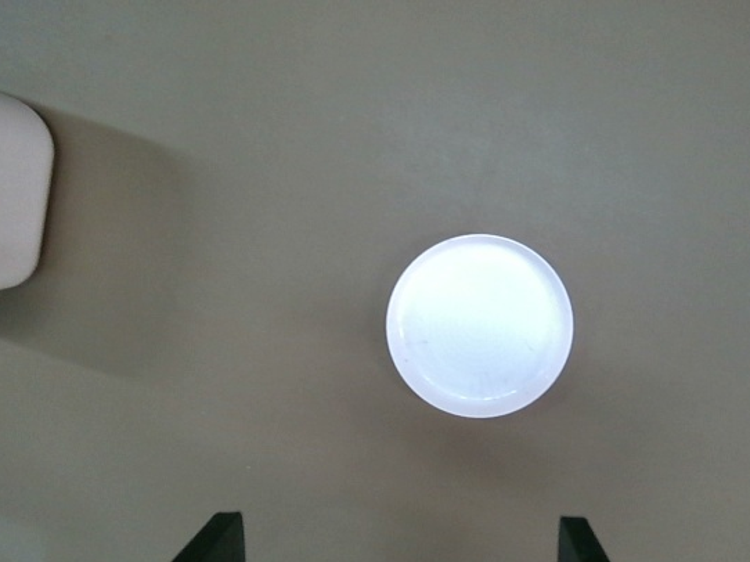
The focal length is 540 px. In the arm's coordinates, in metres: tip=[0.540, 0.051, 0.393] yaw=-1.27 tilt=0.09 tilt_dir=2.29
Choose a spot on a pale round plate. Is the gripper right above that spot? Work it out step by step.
Pale round plate: at (480, 319)
Where the gripper would land: (458, 334)
Gap right in the picture ~ 0.023 m
Gap up in the picture ~ 0.016 m
Picture right, in the arm's axes = (cos(yaw), sin(yaw)) = (cos(-1.27), sin(-1.27)) = (0.296, -0.955)
Picture up, in the arm's axes = (-sin(yaw), cos(yaw)) = (0.955, 0.296)
Move = gap right * picture right + gap up * picture up = 0.023 * (0.296, -0.955) + 0.016 * (0.955, 0.296) = (0.022, -0.017) m
New position = tip + move = (0.540, 0.051) + (0.022, -0.017) = (0.562, 0.034) m
Length of the move = sqrt(0.022**2 + (-0.017)**2) = 0.028 m
Lined up (within 0.02 m)? 0.028 >= 0.02, so no
